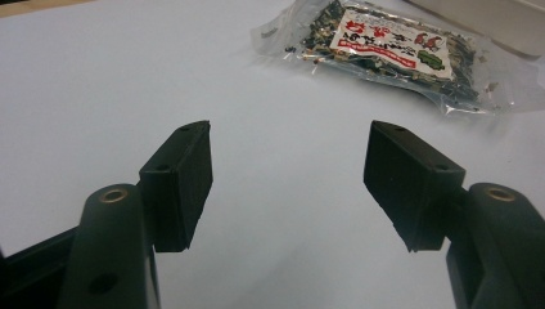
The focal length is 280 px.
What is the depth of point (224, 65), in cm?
26.2
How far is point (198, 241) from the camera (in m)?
0.154
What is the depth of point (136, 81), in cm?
23.4
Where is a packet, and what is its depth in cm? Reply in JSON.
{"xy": [351, 35], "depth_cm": 29.2}
